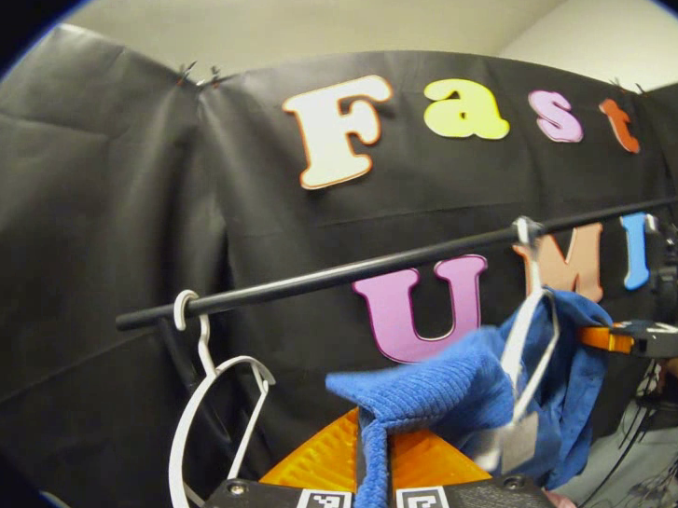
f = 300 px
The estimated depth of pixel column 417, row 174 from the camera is 650 mm.
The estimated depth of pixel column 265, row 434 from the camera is 613 mm.
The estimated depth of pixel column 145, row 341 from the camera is 383 mm.
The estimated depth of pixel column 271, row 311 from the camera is 651 mm.
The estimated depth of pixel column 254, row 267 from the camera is 664 mm.
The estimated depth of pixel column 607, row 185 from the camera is 600 mm.
